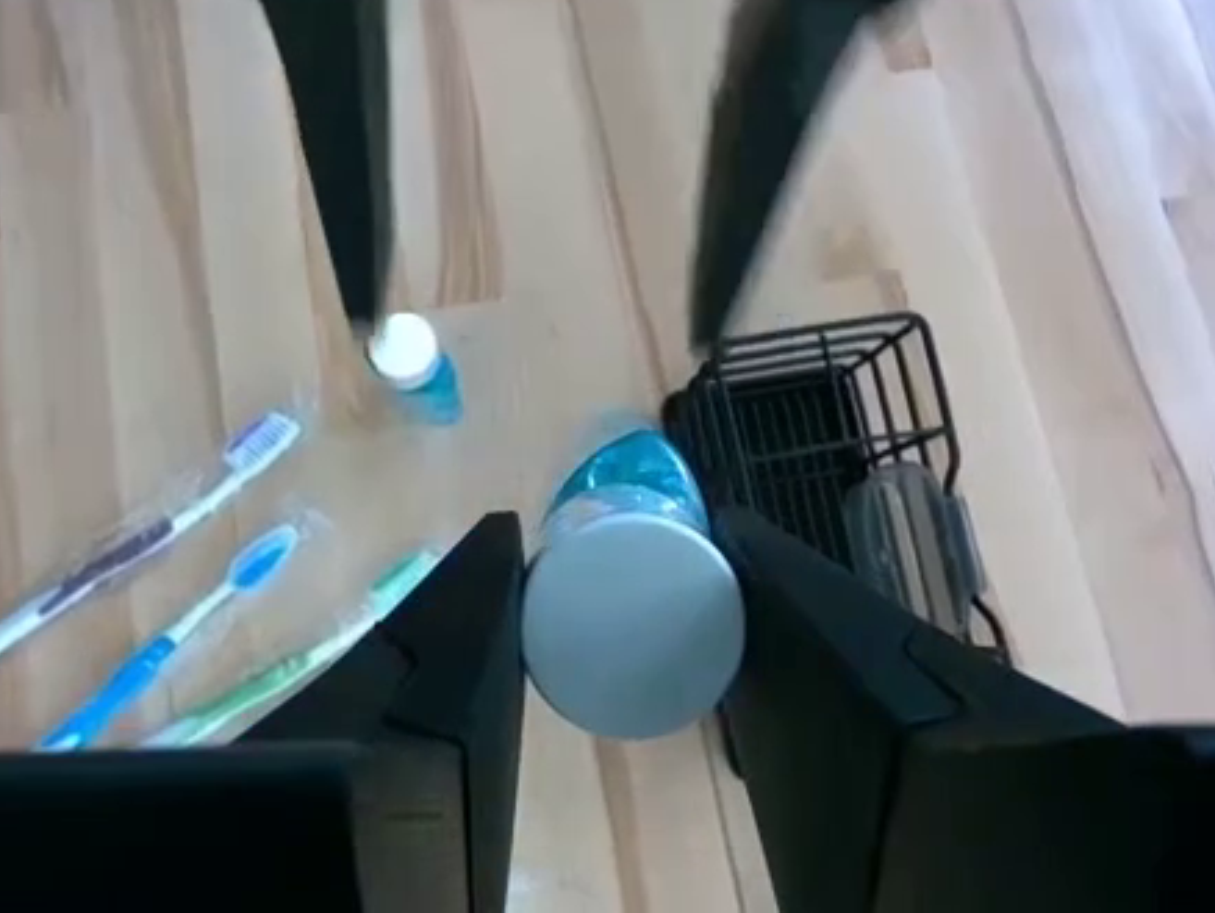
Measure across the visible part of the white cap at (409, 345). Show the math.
Physical span ≈ 2.3 cm
Opposite edges: (384, 379), (426, 323)
Span in the image = √((426 − 384)² + (379 − 323)²) = 70 px
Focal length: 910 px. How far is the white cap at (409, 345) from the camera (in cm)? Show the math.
Depth = focal length × physical span / span in the image = 910 × 2.3 / 70 = 29.9 cm
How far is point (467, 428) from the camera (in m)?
0.388
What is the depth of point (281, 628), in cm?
36.9
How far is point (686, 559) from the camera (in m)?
0.083
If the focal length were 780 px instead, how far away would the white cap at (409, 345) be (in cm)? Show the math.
Depth = focal length × physical span / span in the image = 780 × 2.3 / 70 = 25.6 cm
